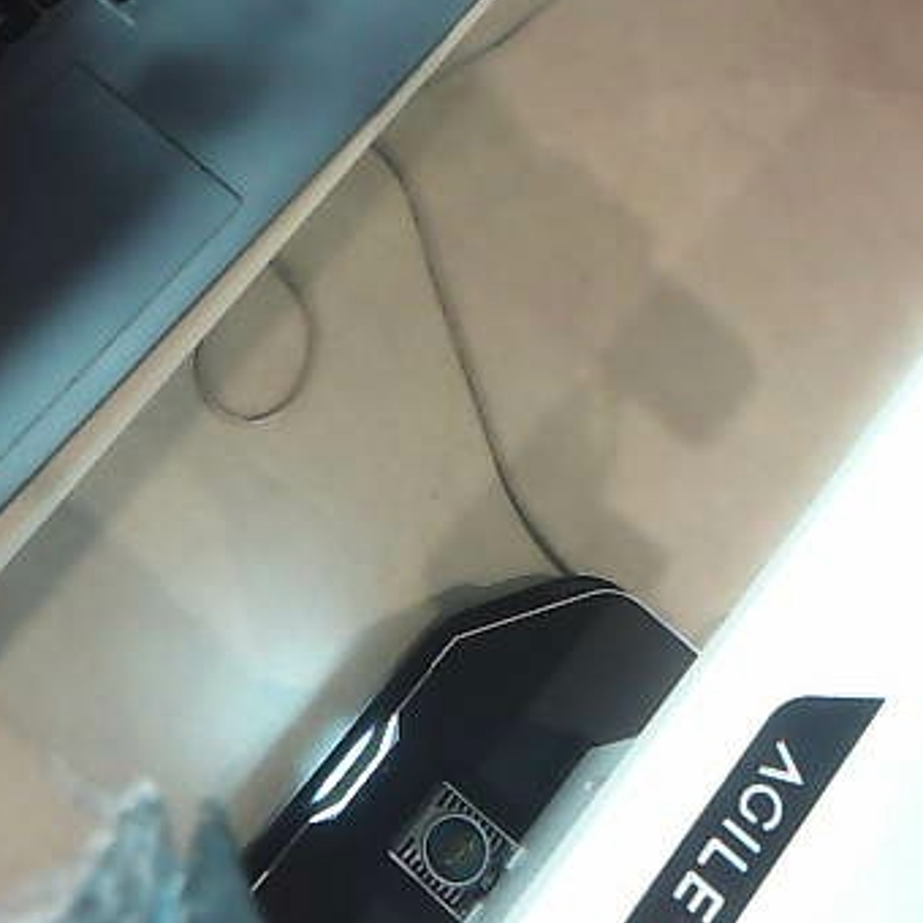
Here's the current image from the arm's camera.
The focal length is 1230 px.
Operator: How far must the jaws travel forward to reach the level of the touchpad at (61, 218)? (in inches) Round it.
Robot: 12
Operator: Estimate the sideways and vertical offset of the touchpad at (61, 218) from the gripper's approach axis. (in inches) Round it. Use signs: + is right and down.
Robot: -3, 3
